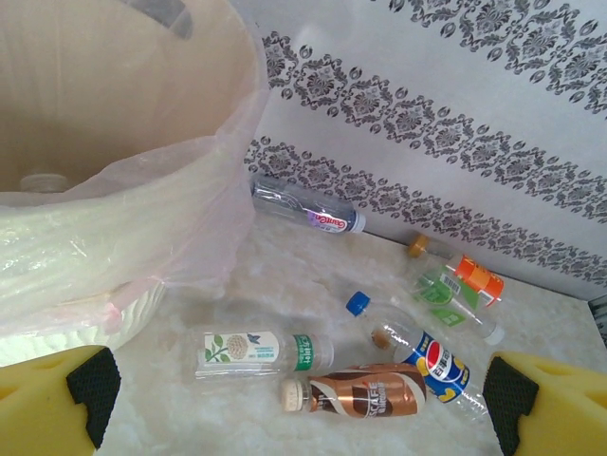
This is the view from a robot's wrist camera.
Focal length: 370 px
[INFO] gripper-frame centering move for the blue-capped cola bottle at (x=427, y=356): 0.158 meters right, 0.270 meters down
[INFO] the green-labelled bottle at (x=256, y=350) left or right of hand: left
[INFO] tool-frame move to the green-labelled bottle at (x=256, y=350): 0.044 meters left, 0.205 meters down, 0.220 meters forward
